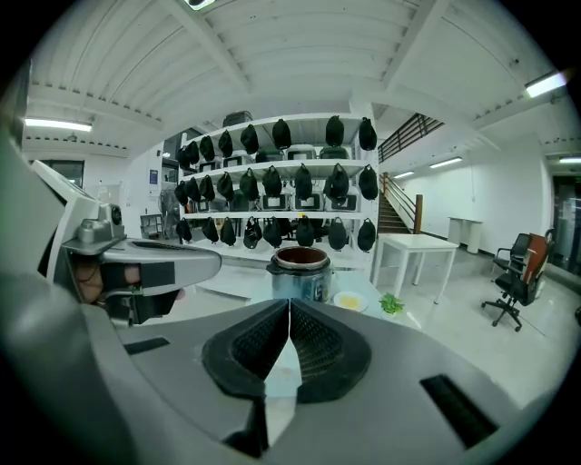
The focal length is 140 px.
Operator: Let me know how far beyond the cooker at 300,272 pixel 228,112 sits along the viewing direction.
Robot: From the camera, pixel 228,112 is more distant than the cooker at 300,272 by 1.22 m.
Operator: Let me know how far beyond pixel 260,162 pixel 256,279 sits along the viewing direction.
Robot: From the camera, pixel 256,279 is more distant than pixel 260,162 by 0.42 m.
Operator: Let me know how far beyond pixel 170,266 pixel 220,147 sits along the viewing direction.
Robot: From the camera, pixel 220,147 is more distant than pixel 170,266 by 0.97 m.
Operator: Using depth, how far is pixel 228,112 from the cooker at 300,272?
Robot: The 3D distance between pixel 228,112 and the cooker at 300,272 comes to 2.61 m.
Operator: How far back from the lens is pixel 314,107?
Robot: The distance from the camera to pixel 314,107 comes out to 1.64 m.
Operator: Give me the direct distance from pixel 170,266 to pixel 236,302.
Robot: The actual distance between pixel 170,266 and pixel 236,302 is close to 1.66 m.
